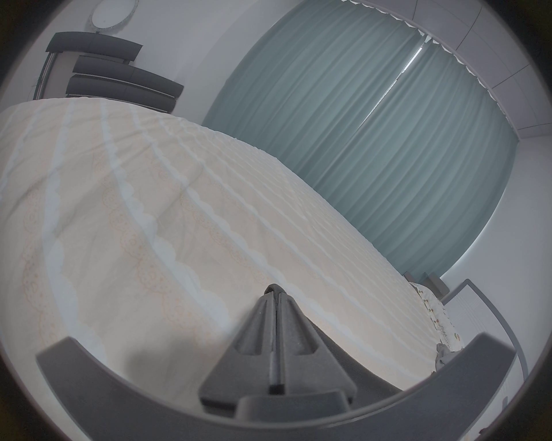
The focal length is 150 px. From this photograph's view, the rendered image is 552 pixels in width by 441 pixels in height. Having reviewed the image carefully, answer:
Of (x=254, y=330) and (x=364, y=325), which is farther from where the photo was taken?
(x=364, y=325)

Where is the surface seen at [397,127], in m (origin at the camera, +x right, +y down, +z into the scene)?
(1.051, -0.791, 0.919)

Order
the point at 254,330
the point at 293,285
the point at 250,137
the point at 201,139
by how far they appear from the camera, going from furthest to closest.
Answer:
the point at 250,137, the point at 201,139, the point at 293,285, the point at 254,330

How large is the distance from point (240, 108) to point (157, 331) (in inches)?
75.33

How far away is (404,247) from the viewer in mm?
1094

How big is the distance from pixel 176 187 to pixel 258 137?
4.916 ft

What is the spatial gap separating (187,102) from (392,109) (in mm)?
2133

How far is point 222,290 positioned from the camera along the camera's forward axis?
0.340 feet

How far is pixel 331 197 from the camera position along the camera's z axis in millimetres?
1279

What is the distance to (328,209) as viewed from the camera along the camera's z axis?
741 mm

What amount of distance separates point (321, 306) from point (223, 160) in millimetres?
344

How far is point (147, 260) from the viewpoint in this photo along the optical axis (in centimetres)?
8.2

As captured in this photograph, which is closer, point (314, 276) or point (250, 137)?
point (314, 276)

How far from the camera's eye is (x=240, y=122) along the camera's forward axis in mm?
1452

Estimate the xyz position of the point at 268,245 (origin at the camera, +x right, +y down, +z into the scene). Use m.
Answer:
(-0.008, 0.032, 0.187)

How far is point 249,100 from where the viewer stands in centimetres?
136.0

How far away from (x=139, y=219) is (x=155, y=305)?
0.238ft

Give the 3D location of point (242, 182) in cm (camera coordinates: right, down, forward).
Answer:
(-6.5, -7.5, 29.2)

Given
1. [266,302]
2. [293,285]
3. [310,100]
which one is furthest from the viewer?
[310,100]

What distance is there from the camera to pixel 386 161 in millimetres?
1028

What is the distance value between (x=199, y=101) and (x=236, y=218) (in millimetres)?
2072

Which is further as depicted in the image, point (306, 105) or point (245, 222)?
point (306, 105)

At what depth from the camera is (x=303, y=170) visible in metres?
1.322
